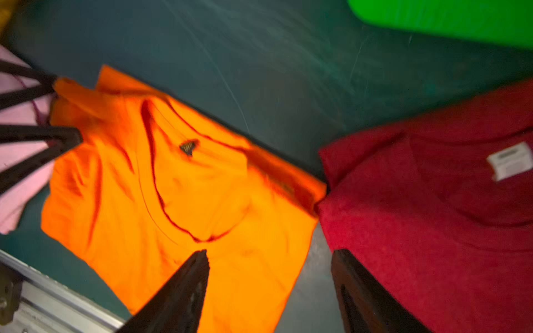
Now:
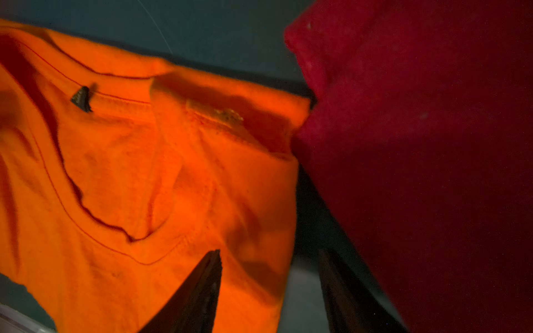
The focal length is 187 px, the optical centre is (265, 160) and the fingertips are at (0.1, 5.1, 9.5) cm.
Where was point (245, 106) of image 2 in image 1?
[293, 181]
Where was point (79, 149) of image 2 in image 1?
[169, 174]
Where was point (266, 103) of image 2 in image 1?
[304, 182]
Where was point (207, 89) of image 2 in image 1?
[273, 166]
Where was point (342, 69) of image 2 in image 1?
[344, 178]
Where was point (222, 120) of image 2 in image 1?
[285, 190]
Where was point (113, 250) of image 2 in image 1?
[179, 245]
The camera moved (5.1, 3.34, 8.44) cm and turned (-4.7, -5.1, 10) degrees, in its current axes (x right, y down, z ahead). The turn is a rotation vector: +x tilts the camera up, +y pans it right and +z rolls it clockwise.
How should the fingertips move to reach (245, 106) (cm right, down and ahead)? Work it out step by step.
In image 1: (293, 181)
Lens distortion: small, but non-square pixels can throw off triangulation
Depth by eye ≈ 9.7 cm
Right of the camera ≈ -1.0 cm
Down from the camera ≈ -2.6 cm
From the fingertips = (right, down, depth) - fingertips = (-1.0, -2.6, 9.7) - (0.1, 5.1, 9.5) = (-1.1, -7.7, 0.2) cm
Would the fingertips close on that exact spot? no
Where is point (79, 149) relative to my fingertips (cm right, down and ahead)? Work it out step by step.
In image 1: (169, 174)
Lens distortion: small
Without the rotation = (169, 174) rotated by (4.7, 5.1, -10) degrees = (192, 173)
Disparity in x = 192 - 79 = 113 px
Pixels from centre = 192 - 265 = -73 px
Depth = (focal length · move right - pixels from centre · move ahead) / disparity = (187 · 5.1 - (-73) · 8.44) / 113 = (953.7 - (-616.12)) / 113 = 1569.82 / 113 = 13.9 cm
Right of the camera = (x - centre x) · depth / focal length = (79 - 265) · 13.9 / 187 = -13.8 cm
Down from the camera = (y - centre y) · depth / focal length = (149 - 160) · 13.9 / 187 = -0.8 cm
From the fingertips = (right, down, depth) - fingertips = (-13.8, -0.8, 13.9) - (0.1, 5.1, 9.5) = (-13.9, -5.9, 4.4) cm
Would the fingertips close on that exact spot? no
